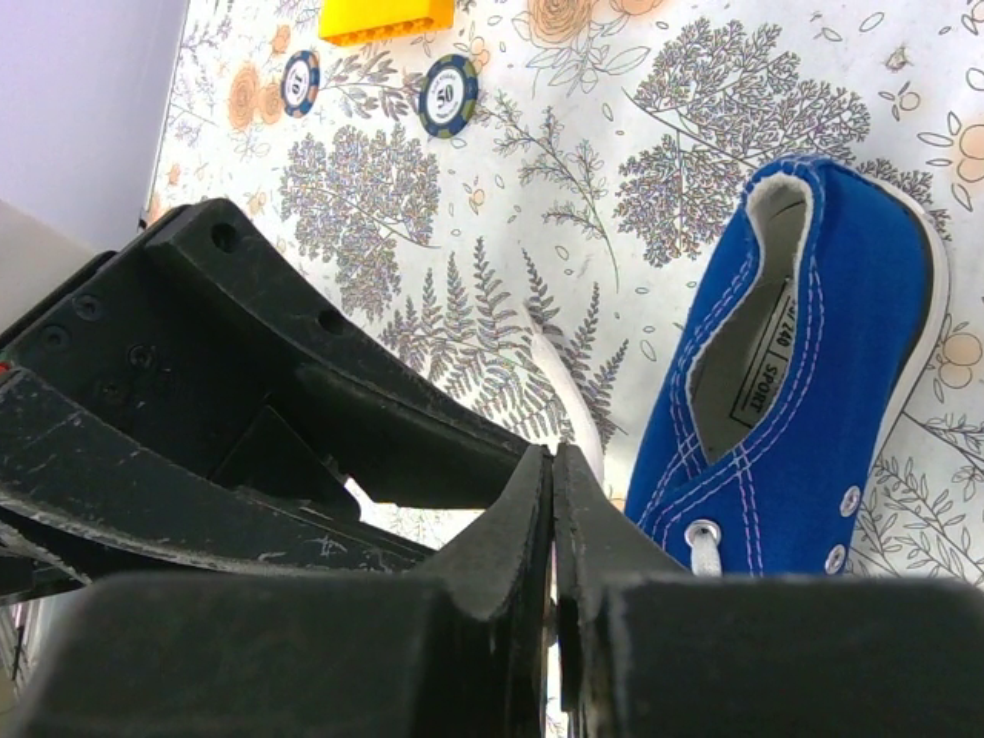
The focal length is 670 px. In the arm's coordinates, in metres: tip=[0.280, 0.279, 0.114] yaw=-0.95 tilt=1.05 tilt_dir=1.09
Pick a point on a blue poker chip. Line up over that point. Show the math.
Blue poker chip: pixel (449, 91)
Spot straight below the gripper: (669, 442)
Gap right in the image ~ -0.149 m
Gap up in the image ~ 0.159 m
Image right, in the arm's axes = (cos(yaw), sin(yaw)) = (cos(-0.95), sin(-0.95)) = (0.582, -0.813)
Image up, in the arm's axes = (-sin(yaw), cos(yaw)) = (0.813, 0.582)
Move = gap right * image right + gap up * image up = -0.149 * (0.582, -0.813) + 0.159 * (0.813, 0.582) = (0.043, 0.214) m
Target = tip + move = (0.280, 0.279) + (0.043, 0.214) = (0.323, 0.493) m
Length of the move = sqrt(0.043**2 + 0.214**2) = 0.218 m
Lined up already (within 0.02 m)? 0.218 >= 0.02, so no
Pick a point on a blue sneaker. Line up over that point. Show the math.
Blue sneaker: pixel (817, 314)
Spot straight below the gripper: (669, 442)
Gap right in the image ~ 0.043 m
Gap up in the image ~ 0.033 m
Image right, in the arm's axes = (cos(yaw), sin(yaw)) = (cos(-0.95), sin(-0.95)) = (0.582, -0.813)
Image up, in the arm's axes = (-sin(yaw), cos(yaw)) = (0.813, 0.582)
Move = gap right * image right + gap up * image up = 0.043 * (0.582, -0.813) + 0.033 * (0.813, 0.582) = (0.052, -0.016) m
Target = tip + move = (0.280, 0.279) + (0.052, -0.016) = (0.332, 0.263) m
Length of the move = sqrt(0.052**2 + (-0.016)**2) = 0.054 m
Lined up already (within 0.02 m)? 0.054 >= 0.02, so no
